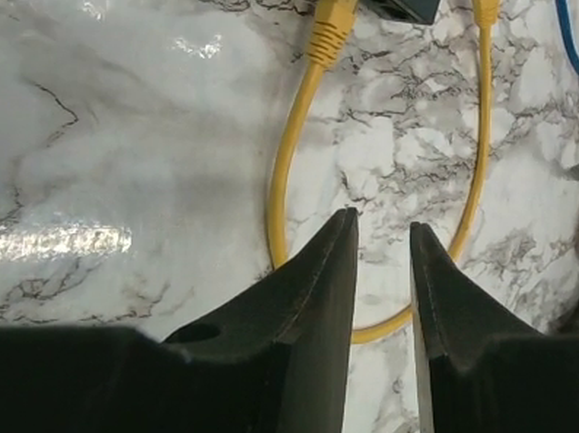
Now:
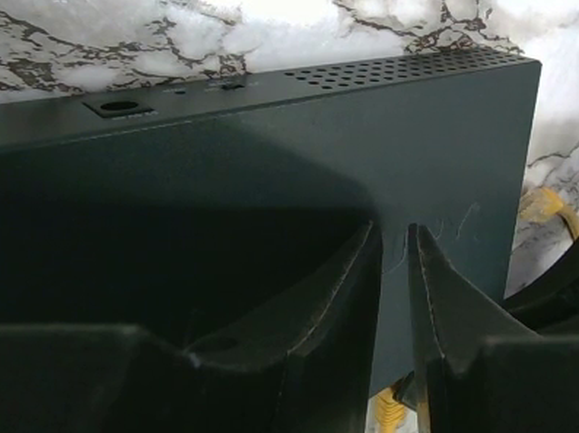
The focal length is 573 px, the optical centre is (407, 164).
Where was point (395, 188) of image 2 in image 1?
out of view
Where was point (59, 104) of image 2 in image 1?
out of view
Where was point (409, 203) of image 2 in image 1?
out of view
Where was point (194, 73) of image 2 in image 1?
out of view
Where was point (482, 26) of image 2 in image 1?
out of view
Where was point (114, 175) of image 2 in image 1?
out of view
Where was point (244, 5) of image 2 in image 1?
out of view
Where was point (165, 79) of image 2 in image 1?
out of view
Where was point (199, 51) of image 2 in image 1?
out of view
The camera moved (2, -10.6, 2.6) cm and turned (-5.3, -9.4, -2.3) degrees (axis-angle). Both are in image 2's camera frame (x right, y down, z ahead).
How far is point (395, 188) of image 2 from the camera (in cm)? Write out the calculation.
Match in image 1: out of view, so can't triangulate
Depth ~ 15.3 cm
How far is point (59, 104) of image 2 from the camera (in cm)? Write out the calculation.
Match in image 1: out of view, so can't triangulate
Depth ~ 10.6 cm
